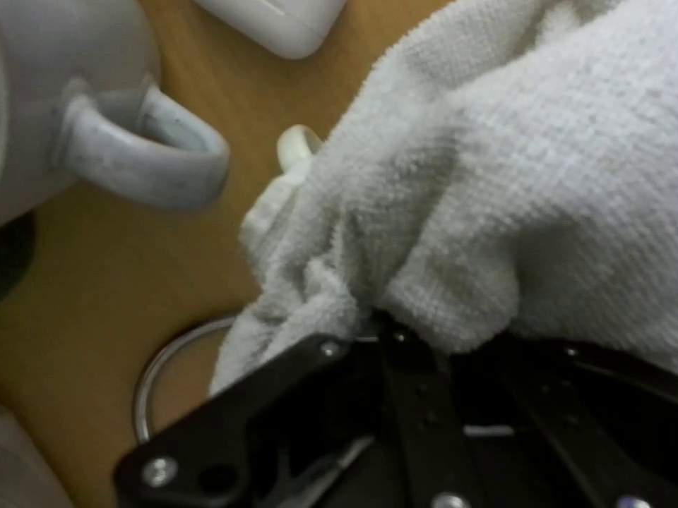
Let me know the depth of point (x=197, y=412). Around 0.098 metres
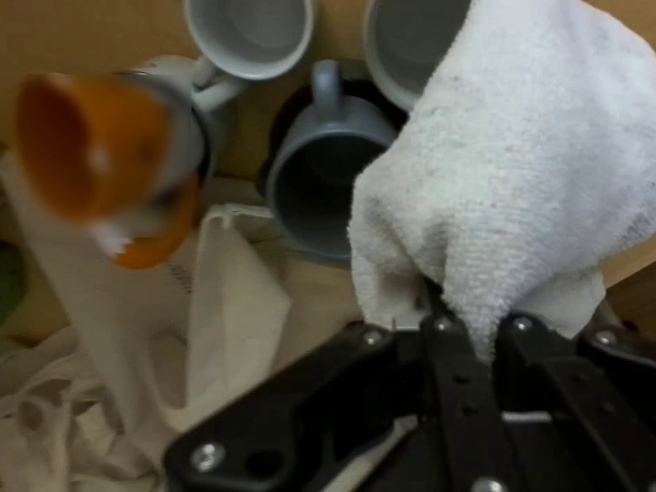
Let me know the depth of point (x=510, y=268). Around 0.124 metres
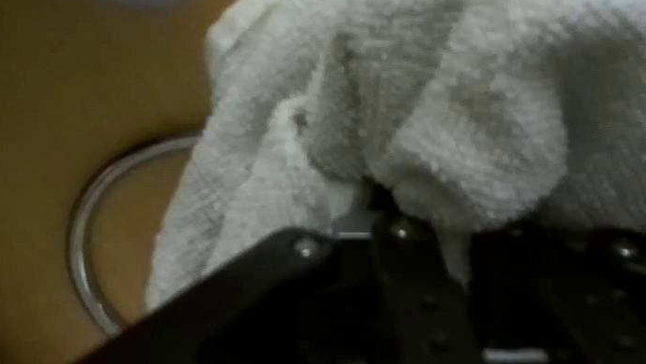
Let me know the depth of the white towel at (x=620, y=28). Around 0.095 metres
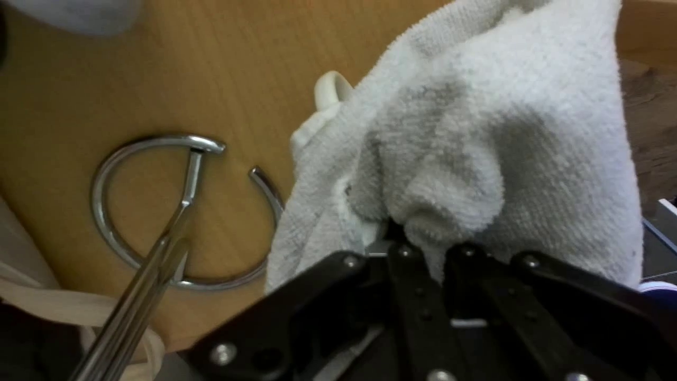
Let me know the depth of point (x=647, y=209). Around 1.219 metres
